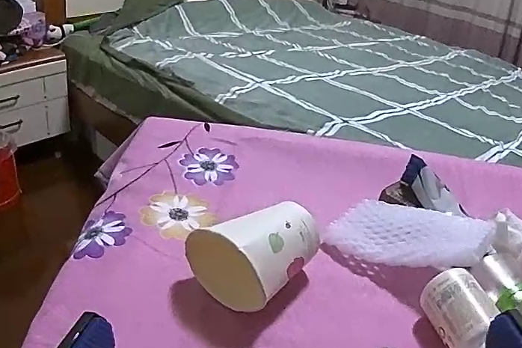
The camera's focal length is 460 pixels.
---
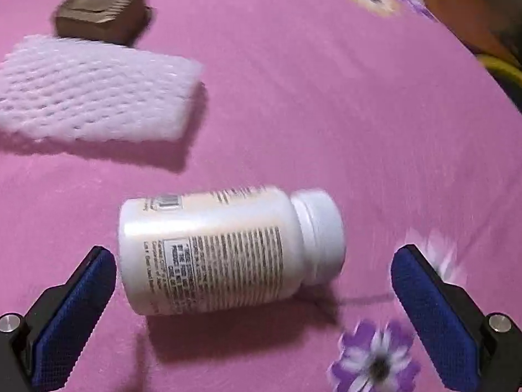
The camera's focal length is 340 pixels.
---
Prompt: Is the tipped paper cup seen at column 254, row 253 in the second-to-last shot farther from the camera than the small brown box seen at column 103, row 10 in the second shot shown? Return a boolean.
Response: true

